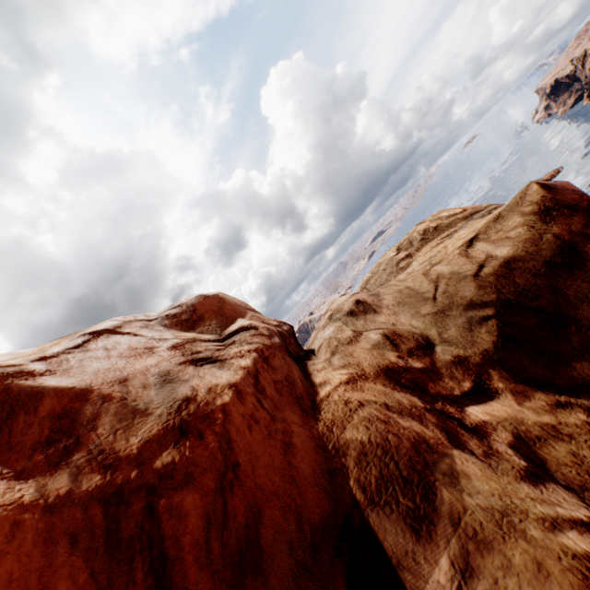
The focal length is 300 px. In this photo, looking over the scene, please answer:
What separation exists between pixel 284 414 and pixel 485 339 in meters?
3.97

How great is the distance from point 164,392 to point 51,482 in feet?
4.90

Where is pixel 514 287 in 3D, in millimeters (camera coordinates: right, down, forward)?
(4146, -148, 5562)

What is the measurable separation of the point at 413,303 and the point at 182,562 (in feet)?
22.2

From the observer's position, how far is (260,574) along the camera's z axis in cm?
288

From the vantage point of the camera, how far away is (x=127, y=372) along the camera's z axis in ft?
14.1

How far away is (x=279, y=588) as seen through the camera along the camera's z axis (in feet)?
9.59

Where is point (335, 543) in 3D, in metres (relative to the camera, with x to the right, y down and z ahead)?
(0.44, 2.74, 3.25)

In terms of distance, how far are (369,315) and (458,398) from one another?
353cm

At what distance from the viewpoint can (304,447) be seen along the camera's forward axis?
3.95 metres

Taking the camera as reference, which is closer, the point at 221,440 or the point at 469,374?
the point at 221,440

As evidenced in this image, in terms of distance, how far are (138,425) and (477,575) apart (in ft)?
11.6

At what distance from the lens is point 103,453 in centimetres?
302

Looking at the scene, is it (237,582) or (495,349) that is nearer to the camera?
(237,582)

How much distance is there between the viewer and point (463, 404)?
4.80 m

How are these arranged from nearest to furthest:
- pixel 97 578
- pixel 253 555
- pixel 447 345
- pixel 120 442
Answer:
pixel 97 578, pixel 253 555, pixel 120 442, pixel 447 345

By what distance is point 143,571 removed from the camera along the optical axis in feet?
7.74

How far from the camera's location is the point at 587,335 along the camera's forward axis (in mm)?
4637

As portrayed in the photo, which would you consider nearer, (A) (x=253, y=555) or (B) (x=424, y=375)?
(A) (x=253, y=555)

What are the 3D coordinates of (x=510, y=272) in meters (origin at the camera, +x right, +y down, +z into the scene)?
(4.20, -0.44, 5.75)

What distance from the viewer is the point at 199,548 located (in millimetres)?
2523

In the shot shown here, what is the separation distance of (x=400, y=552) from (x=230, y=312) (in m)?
6.00

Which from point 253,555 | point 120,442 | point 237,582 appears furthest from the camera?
point 120,442
